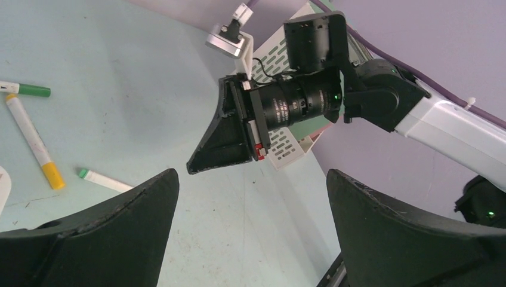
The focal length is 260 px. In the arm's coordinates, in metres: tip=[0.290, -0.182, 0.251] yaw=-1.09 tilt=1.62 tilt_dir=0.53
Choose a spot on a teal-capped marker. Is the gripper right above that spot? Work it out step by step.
Teal-capped marker: at (13, 88)
Where the gripper would land: (98, 272)
Error right in the picture ≈ -0.168 m
Error up in the picture ≈ 0.164 m
Picture right, in the arm's axes = (cos(yaw), sin(yaw)) = (cos(-1.09), sin(-1.09)) = (0.462, -0.887)
Picture up, in the arm's axes = (-sin(yaw), cos(yaw)) = (0.887, 0.462)
Move = error right × picture right + error up × picture up = -0.168 × (0.462, -0.887) + 0.164 × (0.887, 0.462) = (0.068, 0.225) m
Goal = tip + move = (0.290, -0.182) + (0.068, 0.225) = (0.358, 0.043) m
Length of the move = √(0.068² + 0.225²) = 0.235 m
Lined up (within 0.02 m)? 0.235 ≥ 0.02, so no
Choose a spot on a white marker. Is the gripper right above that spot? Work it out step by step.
White marker: at (15, 104)
Where the gripper would land: (98, 272)
Error right in the picture ≈ -0.156 m
Error up in the picture ≈ 0.144 m
Picture right, in the arm's axes = (cos(yaw), sin(yaw)) = (cos(-1.09), sin(-1.09)) = (0.462, -0.887)
Picture up, in the arm's axes = (-sin(yaw), cos(yaw)) = (0.887, 0.462)
Move = error right × picture right + error up × picture up = -0.156 × (0.462, -0.887) + 0.144 × (0.887, 0.462) = (0.056, 0.205) m
Goal = tip + move = (0.290, -0.182) + (0.056, 0.205) = (0.346, 0.023) m
Length of the move = √(0.056² + 0.205²) = 0.213 m
Lined up (within 0.02 m)? 0.213 ≥ 0.02, so no
